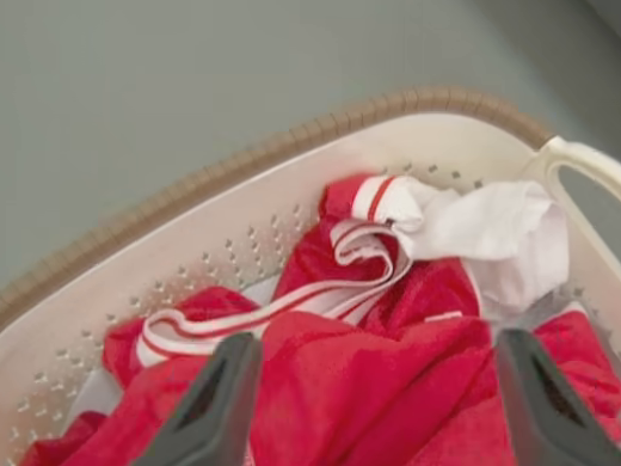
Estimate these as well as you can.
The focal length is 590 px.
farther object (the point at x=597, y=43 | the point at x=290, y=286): the point at x=597, y=43
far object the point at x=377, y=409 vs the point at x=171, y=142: the point at x=171, y=142
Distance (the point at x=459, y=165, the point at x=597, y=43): 27.1 cm
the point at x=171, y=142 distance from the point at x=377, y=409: 26.0 cm
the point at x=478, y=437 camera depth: 21.3 cm
